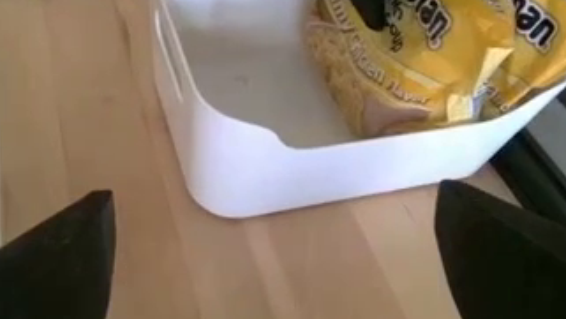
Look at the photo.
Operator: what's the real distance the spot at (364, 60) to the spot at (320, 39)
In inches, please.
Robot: 1.8 in
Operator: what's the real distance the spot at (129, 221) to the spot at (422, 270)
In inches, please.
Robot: 5.6 in
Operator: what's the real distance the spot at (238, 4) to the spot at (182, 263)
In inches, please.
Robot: 6.3 in
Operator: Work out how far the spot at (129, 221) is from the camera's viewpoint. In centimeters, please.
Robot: 27.2 cm
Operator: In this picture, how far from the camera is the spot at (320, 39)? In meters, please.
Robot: 0.335 m
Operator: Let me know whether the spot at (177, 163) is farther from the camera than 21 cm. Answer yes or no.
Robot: Yes
